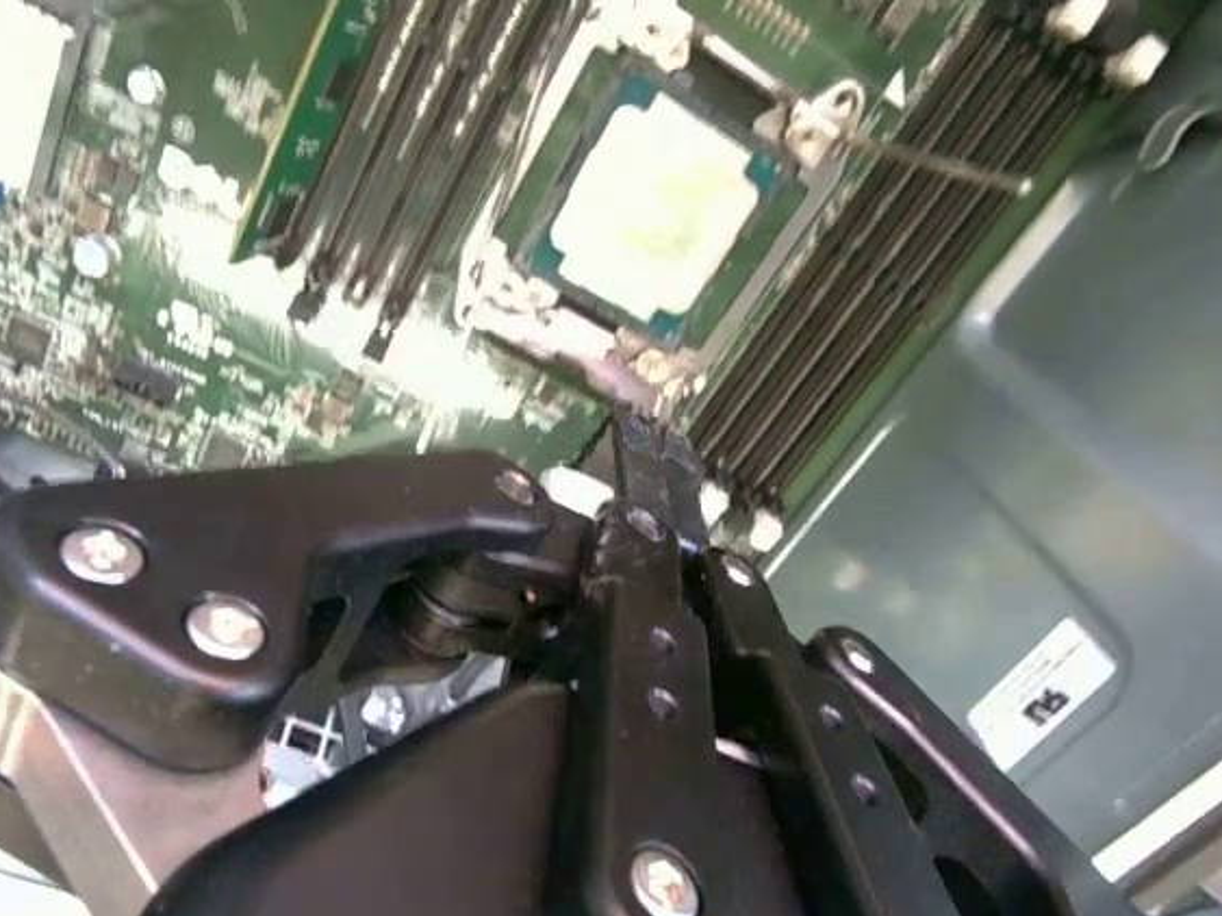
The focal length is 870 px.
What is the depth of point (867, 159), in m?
0.220
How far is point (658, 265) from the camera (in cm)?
22.4
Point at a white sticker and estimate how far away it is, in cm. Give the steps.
Pixel: (1068, 667)
Edge pixels: (1014, 667), (1063, 720)
Size in pixels = √((1063 − 1014)² + (720 − 667)²) = 72 px
Actual size ≈ 1.5 cm
Distance from the camera = focal length × actual size ÷ size in pixels = 870 × 1.5 ÷ 72 = 18.1 cm
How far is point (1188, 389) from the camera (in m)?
0.172
